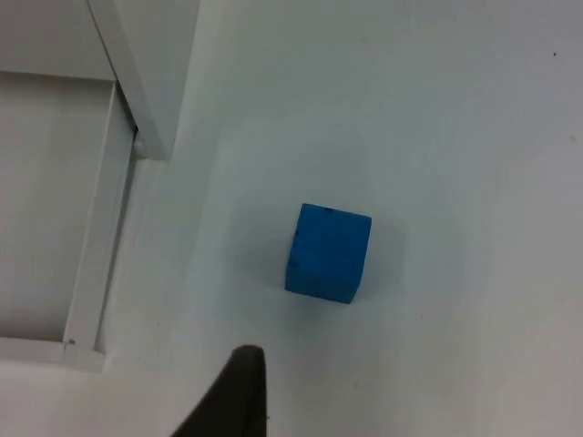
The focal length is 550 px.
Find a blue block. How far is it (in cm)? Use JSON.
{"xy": [328, 252], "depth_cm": 37.1}
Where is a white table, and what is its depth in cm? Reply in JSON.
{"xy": [456, 136], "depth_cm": 47.9}
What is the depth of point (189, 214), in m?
0.436
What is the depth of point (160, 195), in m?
0.442
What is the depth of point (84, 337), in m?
0.359
